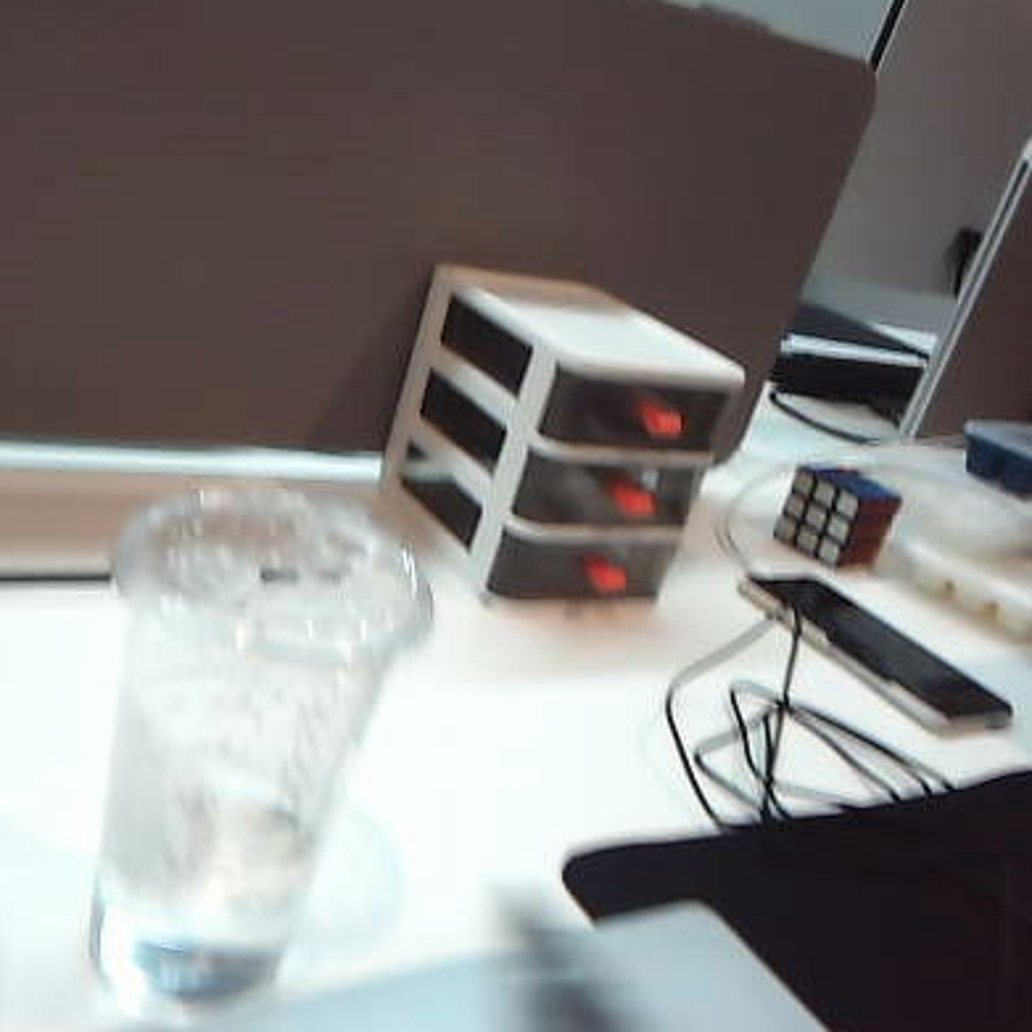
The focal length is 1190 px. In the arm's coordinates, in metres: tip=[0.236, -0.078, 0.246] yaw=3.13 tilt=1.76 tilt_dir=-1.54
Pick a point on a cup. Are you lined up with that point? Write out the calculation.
Cup: at (254, 742)
Going straight down, the gripper lands: below the picture
Gap right in the picture ≈ 0.005 m
Gap up in the picture ≈ 0.214 m
Picture right, in the arm's axes = (cos(yaw), sin(yaw)) = (cos(3.13), sin(3.13)) = (-1.000, 0.012)
Picture up, in the arm's axes = (-sin(yaw), cos(yaw)) = (-0.012, -1.000)
Move = gap right · picture right + gap up · picture up = 0.005 · (-1.000, 0.012) + 0.214 · (-0.012, -1.000) = (-0.008, -0.214) m
New position = tip + move = (0.236, -0.078) + (-0.008, -0.214) = (0.228, -0.292) m
Distance to move = √((-0.008)² + (-0.214)²) = 0.214 m
Lined up (within 0.02 m)? 0.214 ≥ 0.02, so no
